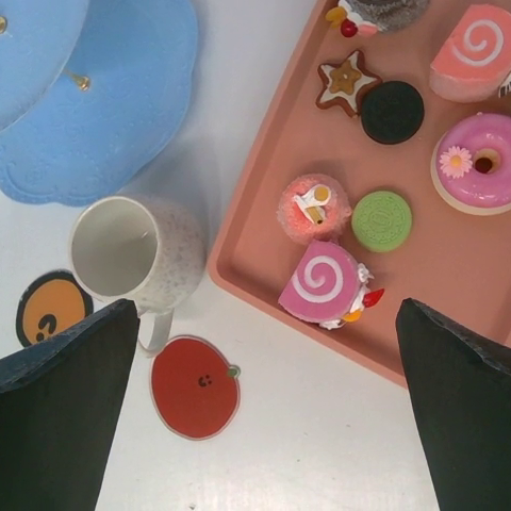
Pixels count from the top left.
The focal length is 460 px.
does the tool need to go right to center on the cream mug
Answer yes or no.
no
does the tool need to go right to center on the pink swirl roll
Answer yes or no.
yes
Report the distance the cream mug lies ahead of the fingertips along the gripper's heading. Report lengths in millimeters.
155
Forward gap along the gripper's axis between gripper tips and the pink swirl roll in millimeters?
110
